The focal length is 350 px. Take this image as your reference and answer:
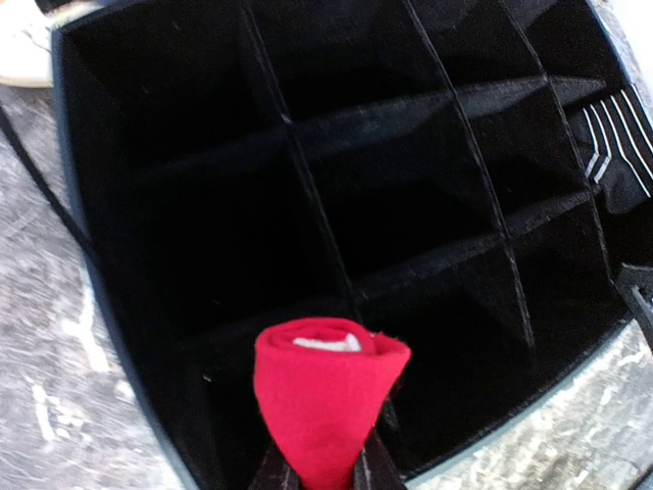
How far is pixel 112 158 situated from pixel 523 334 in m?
0.23

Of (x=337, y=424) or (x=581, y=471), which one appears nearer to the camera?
(x=337, y=424)

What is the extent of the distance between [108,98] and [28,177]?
0.256 ft

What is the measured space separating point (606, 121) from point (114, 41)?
0.31 metres

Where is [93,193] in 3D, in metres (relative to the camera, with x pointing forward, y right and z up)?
(0.111, -0.084, 0.020)

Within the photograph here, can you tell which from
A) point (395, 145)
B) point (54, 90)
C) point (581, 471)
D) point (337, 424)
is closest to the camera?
point (337, 424)

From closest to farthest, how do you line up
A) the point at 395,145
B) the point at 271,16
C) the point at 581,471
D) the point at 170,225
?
the point at 271,16, the point at 170,225, the point at 395,145, the point at 581,471

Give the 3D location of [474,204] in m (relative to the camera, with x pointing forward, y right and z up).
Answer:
(0.169, 0.082, 0.022)

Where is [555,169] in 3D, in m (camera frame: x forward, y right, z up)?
(0.190, 0.155, 0.050)

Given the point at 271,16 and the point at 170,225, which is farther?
the point at 170,225

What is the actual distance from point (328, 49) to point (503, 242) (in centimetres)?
15.0

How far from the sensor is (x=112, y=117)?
15.3 centimetres

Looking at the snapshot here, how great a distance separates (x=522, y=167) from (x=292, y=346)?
0.21 m

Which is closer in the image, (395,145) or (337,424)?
(337,424)

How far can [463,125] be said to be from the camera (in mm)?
157

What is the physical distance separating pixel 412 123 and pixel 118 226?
0.15 meters

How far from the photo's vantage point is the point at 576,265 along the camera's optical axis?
197 mm

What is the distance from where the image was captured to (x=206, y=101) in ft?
0.60

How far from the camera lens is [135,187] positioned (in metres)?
0.13

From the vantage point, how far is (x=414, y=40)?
0.16 metres

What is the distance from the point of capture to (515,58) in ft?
0.59

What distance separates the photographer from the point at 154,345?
0.12 metres

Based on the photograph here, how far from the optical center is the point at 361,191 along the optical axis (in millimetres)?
196
